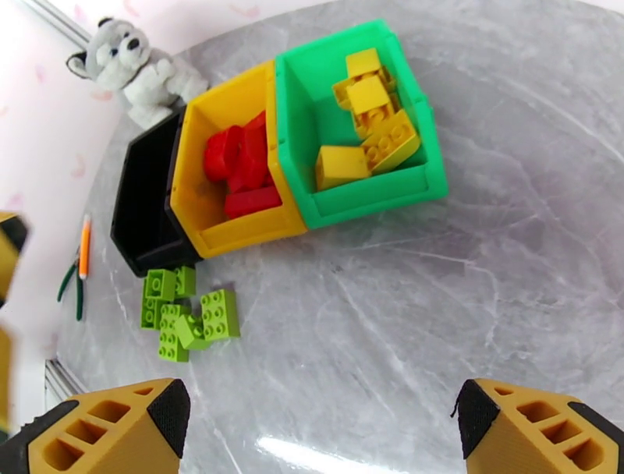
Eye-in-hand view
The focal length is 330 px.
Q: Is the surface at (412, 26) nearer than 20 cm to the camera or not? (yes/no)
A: no
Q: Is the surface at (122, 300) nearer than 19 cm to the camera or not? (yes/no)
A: no
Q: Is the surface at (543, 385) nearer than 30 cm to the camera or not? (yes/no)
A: yes
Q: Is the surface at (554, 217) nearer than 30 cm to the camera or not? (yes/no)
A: yes
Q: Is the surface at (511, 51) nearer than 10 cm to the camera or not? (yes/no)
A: no
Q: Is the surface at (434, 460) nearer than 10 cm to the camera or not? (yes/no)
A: no
